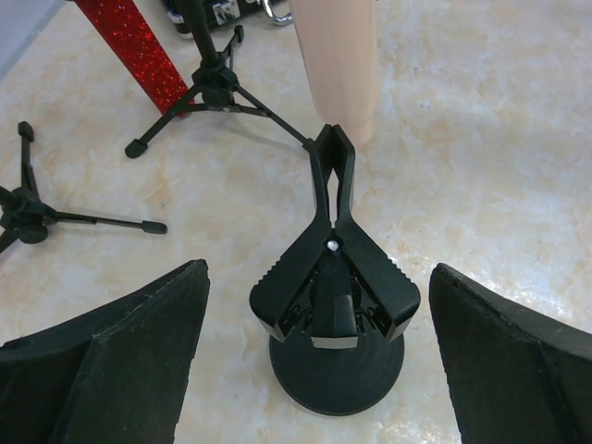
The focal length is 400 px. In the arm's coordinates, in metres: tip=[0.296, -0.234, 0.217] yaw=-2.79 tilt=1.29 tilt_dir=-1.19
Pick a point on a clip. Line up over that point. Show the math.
Clip: at (366, 268)
Going straight down, the gripper lands at: (314, 273)
Offset right in the picture: about 0.019 m
Offset up in the picture: about -0.007 m
Picture right, in the arm's axes = (cos(yaw), sin(yaw)) = (cos(-2.79), sin(-2.79)) = (-0.939, -0.344)
Picture up, in the arm's axes = (-sin(yaw), cos(yaw)) = (0.344, -0.939)
Move = offset right * picture right + offset up * picture up = 0.019 * (-0.939, -0.344) + (-0.007) * (0.344, -0.939) = (-0.020, 0.000) m
Target = tip + move = (0.296, -0.234) + (-0.020, 0.000) = (0.276, -0.234) m
Distance to move = sqrt((-0.020)^2 + 0.000^2) = 0.02000 m
Lined up before moving (within 0.02 m)? 0.02000 >= 0.02, so no
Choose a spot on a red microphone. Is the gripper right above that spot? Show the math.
Red microphone: at (130, 47)
Going straight down, the gripper lands at: (314, 273)
Offset right in the picture: about -0.170 m
Offset up in the picture: about 0.235 m
Picture right, in the arm's axes = (cos(yaw), sin(yaw)) = (cos(-2.79), sin(-2.79)) = (-0.939, -0.344)
Picture up, in the arm's axes = (-sin(yaw), cos(yaw)) = (0.344, -0.939)
Move = offset right * picture right + offset up * picture up = -0.170 * (-0.939, -0.344) + 0.235 * (0.344, -0.939) = (0.240, -0.162) m
Target = tip + move = (0.296, -0.234) + (0.240, -0.162) = (0.536, -0.396) m
Distance to move = sqrt(0.240^2 + (-0.162)^2) = 0.290 m
Lined up (within 0.02 m)? 0.290 >= 0.02, so no
